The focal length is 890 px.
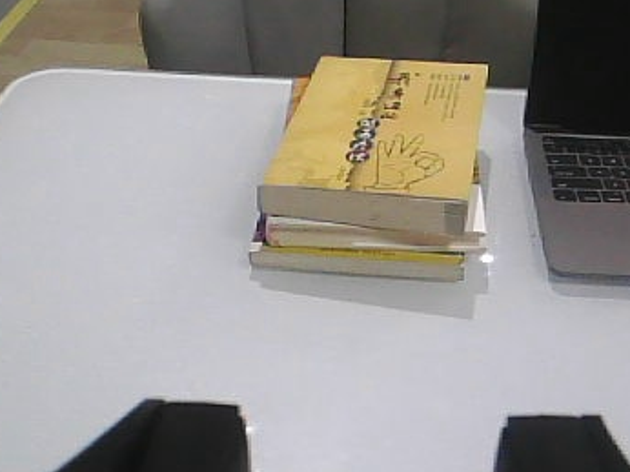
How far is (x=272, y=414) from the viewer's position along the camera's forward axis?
530 mm

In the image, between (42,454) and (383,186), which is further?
(383,186)

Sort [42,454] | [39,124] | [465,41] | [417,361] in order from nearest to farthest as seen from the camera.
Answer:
[42,454], [417,361], [39,124], [465,41]

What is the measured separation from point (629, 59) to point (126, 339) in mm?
476

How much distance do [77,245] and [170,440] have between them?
1.901 feet

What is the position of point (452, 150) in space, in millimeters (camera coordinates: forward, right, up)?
(640, 99, 62)

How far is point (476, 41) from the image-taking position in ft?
3.475

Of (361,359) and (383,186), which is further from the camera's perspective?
(383,186)

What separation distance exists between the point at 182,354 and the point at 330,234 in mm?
132

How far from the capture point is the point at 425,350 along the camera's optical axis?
0.571 metres

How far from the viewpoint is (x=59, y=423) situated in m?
0.527

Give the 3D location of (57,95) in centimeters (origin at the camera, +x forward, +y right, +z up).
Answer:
(84.9, -23.5, 12.8)

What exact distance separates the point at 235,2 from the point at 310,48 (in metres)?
0.105

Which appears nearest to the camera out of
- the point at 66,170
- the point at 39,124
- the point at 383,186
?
the point at 383,186

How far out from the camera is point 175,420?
11.3cm

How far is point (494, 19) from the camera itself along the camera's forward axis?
103.5 cm

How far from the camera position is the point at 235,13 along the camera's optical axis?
1.085 metres

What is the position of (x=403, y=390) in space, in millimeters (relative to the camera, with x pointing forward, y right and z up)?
(544, 54, -95)

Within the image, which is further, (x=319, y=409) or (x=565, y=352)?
(x=565, y=352)

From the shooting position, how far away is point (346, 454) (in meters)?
0.504

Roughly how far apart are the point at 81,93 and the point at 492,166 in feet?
1.267

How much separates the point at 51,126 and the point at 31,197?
0.111 metres

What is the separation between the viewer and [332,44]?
1.117m
